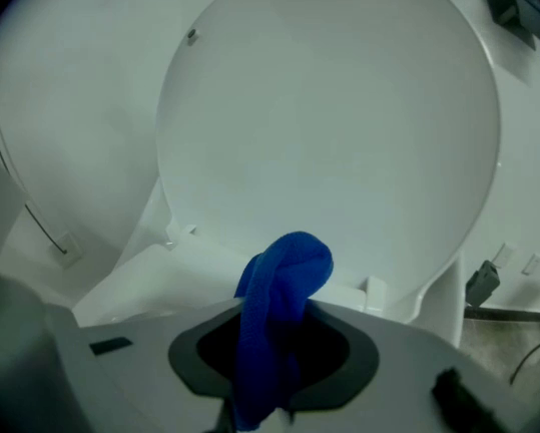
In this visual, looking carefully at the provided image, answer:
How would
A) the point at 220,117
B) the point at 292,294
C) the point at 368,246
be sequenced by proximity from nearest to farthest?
the point at 292,294, the point at 368,246, the point at 220,117

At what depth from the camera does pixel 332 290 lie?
11.2 cm

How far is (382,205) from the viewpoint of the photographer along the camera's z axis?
92 mm

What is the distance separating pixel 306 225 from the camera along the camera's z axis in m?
0.13

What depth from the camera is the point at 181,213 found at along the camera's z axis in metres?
0.21

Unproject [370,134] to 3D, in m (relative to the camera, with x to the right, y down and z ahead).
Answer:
(0.068, -0.056, 0.085)

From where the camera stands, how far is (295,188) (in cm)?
12.7

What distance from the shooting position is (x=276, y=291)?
0.247 ft

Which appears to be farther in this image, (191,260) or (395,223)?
(191,260)

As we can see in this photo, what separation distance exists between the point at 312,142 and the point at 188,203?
17.9cm

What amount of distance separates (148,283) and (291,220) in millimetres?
180

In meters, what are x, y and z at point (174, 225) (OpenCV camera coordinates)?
(-0.150, 0.012, 0.217)

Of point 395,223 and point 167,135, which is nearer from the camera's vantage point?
point 395,223

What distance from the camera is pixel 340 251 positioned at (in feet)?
0.39

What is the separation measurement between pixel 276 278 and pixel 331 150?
3.78 inches

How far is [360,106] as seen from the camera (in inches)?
3.26

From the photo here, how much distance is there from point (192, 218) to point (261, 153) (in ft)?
0.46

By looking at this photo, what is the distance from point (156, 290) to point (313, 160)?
0.677 ft

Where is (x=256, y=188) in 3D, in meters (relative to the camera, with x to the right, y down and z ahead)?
(-0.013, -0.027, 0.147)

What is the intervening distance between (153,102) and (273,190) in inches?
9.16

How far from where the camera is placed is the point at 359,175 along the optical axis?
97mm

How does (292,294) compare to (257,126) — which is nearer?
(292,294)

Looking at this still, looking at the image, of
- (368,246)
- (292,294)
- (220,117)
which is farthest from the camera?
(220,117)
